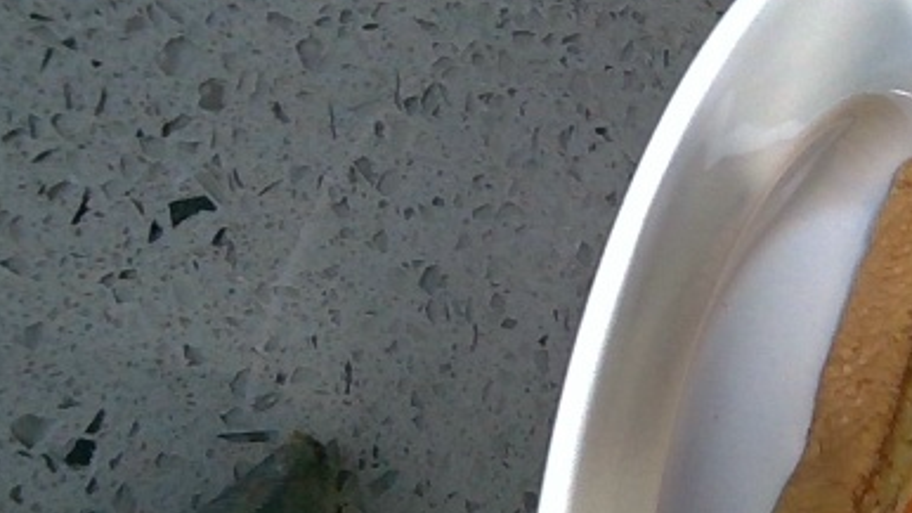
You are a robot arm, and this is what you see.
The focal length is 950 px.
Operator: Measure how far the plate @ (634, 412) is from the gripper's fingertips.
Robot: About 1.0 cm
